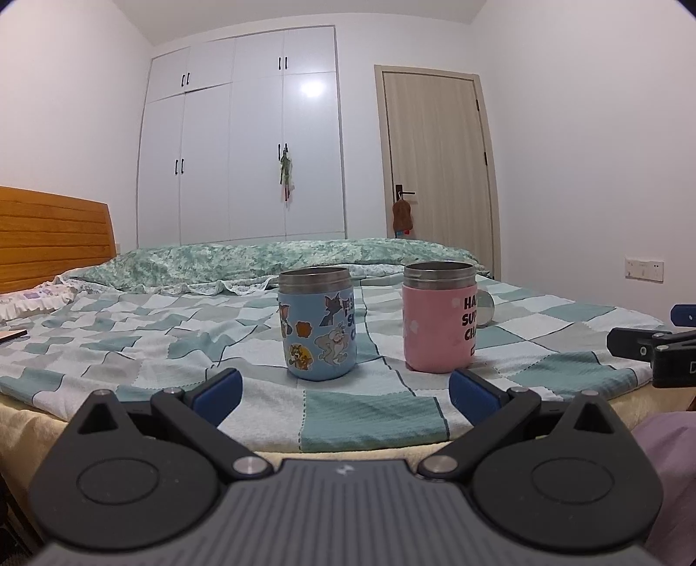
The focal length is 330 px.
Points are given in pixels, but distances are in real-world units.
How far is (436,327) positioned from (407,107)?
2517mm

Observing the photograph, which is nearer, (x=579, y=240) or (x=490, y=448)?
(x=490, y=448)

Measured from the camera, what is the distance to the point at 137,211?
7.456 feet

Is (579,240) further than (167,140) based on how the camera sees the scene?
No

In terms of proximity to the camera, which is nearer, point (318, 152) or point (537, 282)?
point (537, 282)

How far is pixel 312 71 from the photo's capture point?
2213mm

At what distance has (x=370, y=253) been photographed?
1197 mm

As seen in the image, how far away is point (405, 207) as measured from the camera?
234.7 cm

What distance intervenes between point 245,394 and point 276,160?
7.657 ft

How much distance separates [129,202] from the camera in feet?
7.076

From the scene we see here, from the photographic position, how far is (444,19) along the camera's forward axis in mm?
2184

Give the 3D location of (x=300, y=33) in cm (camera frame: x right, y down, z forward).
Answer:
(-41.1, -224.9, 215.5)

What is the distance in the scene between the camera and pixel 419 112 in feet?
7.552

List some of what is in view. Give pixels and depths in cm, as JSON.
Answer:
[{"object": "blue cartoon cup", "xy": [319, 323], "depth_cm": 32.6}, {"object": "pink cup", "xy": [439, 317], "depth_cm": 31.7}]

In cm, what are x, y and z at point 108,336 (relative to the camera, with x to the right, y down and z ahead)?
(-49.4, 9.3, 53.7)

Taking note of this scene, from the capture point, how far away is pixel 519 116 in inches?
75.44

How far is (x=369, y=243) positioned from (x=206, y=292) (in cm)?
63.8

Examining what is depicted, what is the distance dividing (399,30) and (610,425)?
3.215 meters
